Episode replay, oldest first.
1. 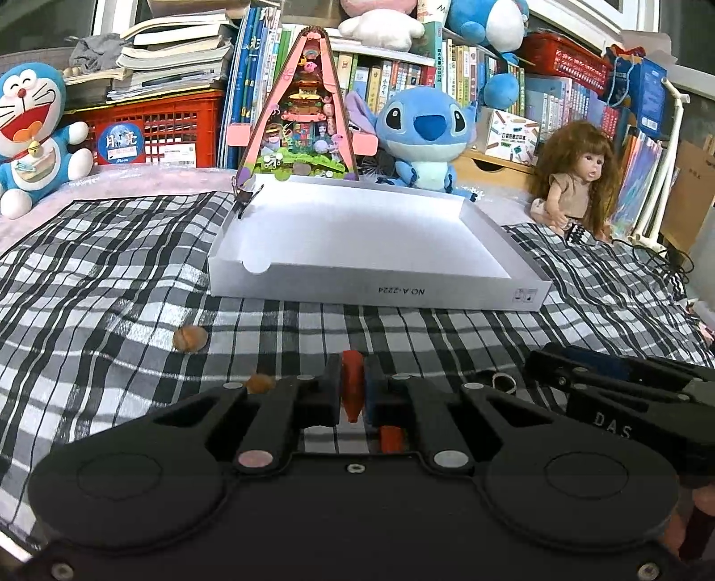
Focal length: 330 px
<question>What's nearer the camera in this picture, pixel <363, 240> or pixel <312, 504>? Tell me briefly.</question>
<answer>Closer: pixel <312, 504></answer>
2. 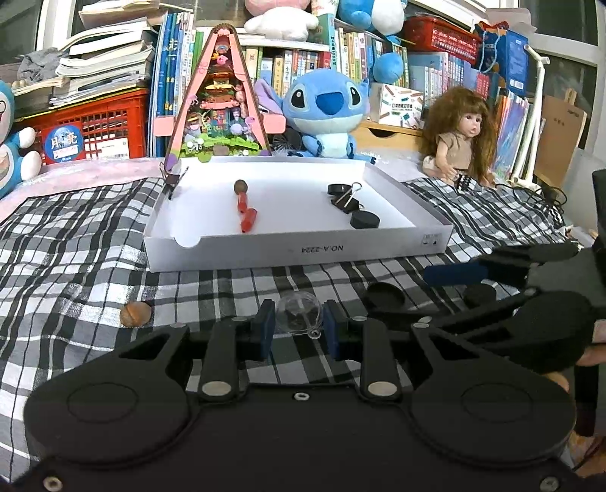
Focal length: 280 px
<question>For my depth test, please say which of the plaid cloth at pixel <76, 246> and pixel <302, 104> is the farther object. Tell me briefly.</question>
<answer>It would be pixel <302, 104>.</answer>
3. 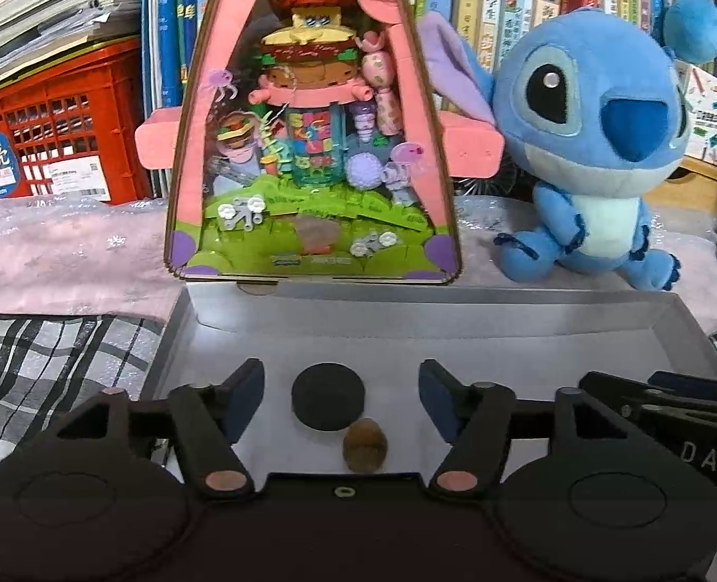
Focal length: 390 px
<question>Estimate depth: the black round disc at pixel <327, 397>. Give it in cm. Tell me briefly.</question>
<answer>The black round disc at pixel <327, 397> sits about 17.1cm away.</answer>
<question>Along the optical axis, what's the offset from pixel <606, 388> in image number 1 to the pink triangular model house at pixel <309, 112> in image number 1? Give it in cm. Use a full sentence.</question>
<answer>The pink triangular model house at pixel <309, 112> in image number 1 is 30.3cm farther back.</answer>
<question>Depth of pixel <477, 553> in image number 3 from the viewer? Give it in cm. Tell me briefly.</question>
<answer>Close to 4.5cm.</answer>
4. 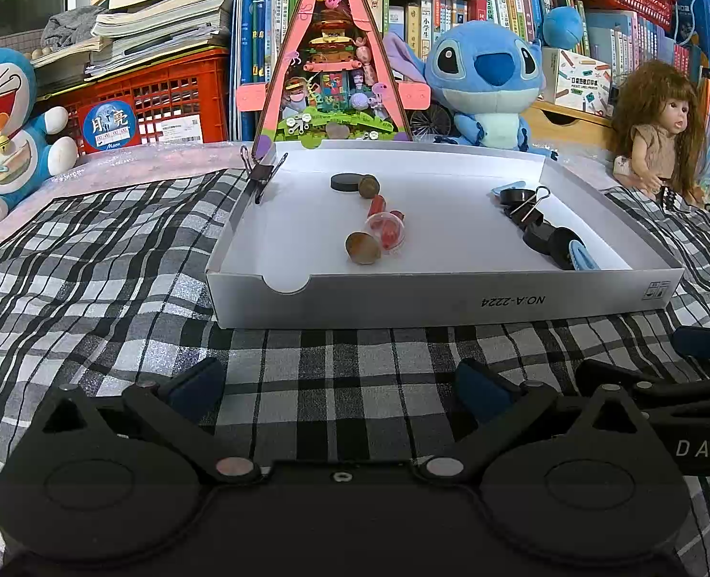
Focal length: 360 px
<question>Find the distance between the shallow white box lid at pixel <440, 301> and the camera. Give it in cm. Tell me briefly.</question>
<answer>16.7cm or so.</answer>
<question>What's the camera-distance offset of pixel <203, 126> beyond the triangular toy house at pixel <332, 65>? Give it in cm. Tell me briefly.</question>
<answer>by 8.8cm</answer>
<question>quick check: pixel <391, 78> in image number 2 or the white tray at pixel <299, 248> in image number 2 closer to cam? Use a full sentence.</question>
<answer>The white tray at pixel <299, 248> in image number 2 is closest.</answer>
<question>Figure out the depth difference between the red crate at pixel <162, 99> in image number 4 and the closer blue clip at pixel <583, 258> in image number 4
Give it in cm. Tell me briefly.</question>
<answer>Depth difference is 18.5cm.</answer>
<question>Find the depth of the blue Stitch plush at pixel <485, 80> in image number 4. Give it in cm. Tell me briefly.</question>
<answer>Estimated at 33.0cm.</answer>
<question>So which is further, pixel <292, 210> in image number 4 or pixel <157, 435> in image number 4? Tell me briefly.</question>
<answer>Pixel <292, 210> in image number 4 is farther.</answer>
